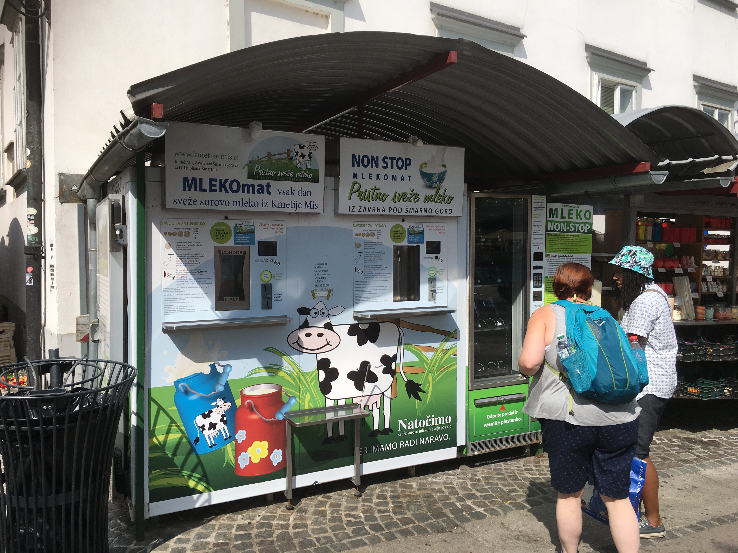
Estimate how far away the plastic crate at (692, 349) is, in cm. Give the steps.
Edge pixels: (678, 349), (707, 349)
Actual size ~ 32.1 cm
Apparent size = 707 - 678 = 29 px
Focal length ~ 560 px
Depth = focal length * actual size / apparent size = 560 * 32.1 / 29 = 619.9 cm
